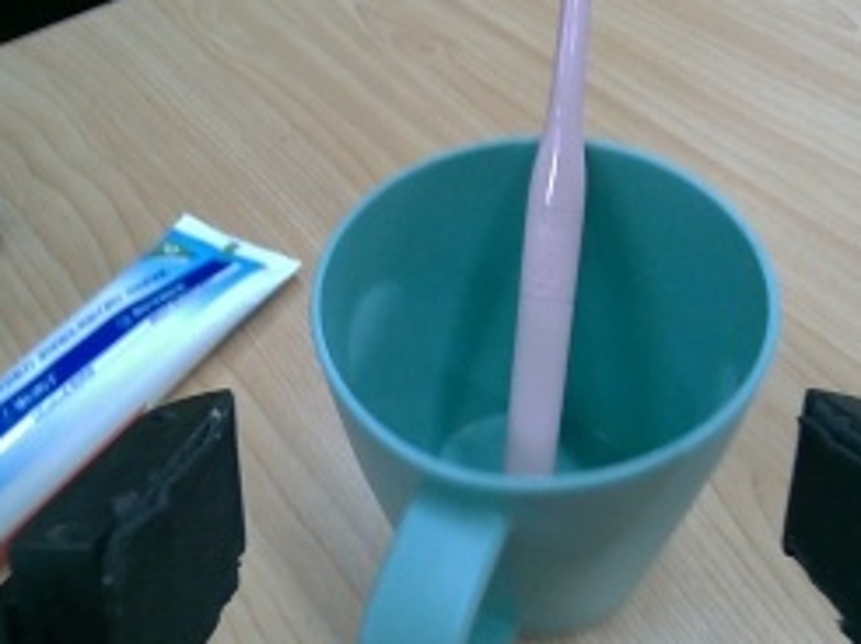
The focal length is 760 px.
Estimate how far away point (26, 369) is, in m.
0.237
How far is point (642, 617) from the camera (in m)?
0.203
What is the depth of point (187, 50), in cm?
39.3
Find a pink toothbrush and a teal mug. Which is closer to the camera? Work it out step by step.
Pink toothbrush: at (554, 218), depth ≈ 16.0 cm
Teal mug: at (656, 355), depth ≈ 19.0 cm
Compare the depths: 16.0 < 19.0
Closer to the camera: pink toothbrush
